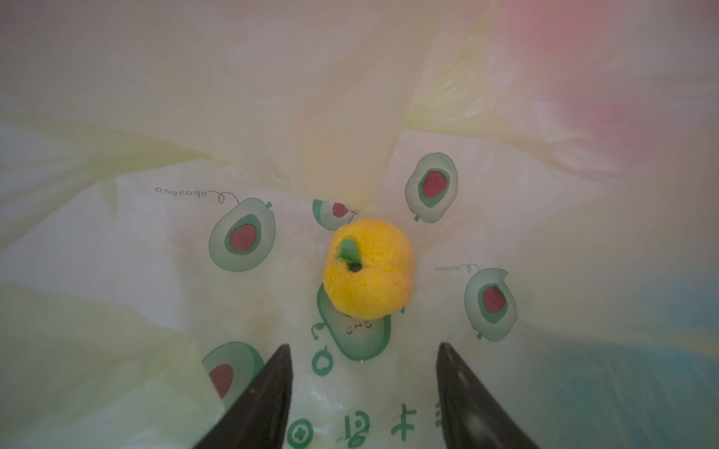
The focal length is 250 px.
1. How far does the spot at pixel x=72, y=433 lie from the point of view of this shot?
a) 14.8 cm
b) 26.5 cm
a
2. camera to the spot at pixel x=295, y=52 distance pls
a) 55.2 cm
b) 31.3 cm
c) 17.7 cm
b
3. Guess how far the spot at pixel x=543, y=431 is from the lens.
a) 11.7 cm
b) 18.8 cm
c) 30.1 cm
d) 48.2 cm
b
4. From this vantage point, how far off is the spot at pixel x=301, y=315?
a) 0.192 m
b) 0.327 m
a
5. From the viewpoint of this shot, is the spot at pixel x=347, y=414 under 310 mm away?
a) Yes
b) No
a
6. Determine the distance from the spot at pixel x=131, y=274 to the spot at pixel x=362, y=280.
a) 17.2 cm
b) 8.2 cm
a
